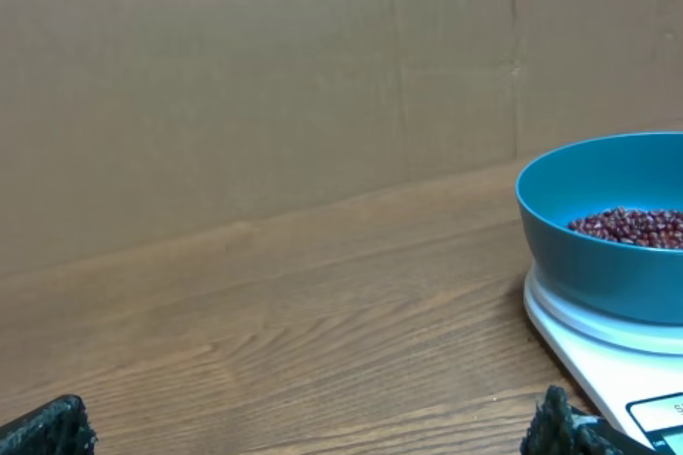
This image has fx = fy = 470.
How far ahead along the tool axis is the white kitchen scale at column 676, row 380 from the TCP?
13.0 centimeters more.

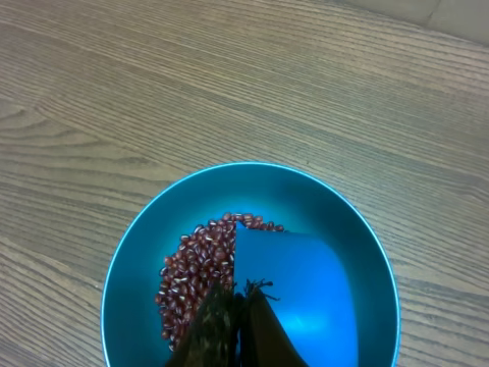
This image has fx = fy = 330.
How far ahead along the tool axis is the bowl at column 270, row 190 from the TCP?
13.7 centimeters more.

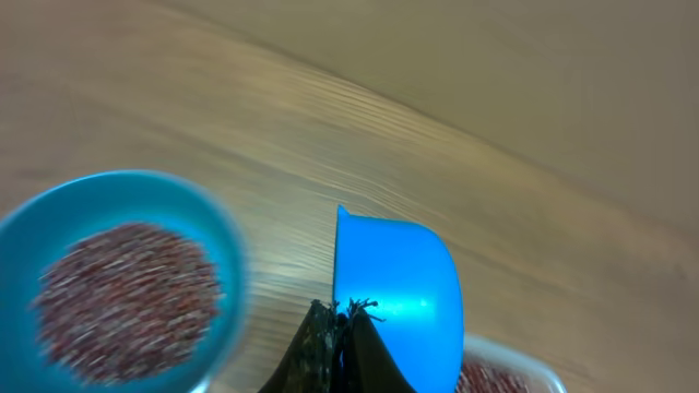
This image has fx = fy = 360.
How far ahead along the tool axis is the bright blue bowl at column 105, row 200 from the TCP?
17.1 centimeters more.

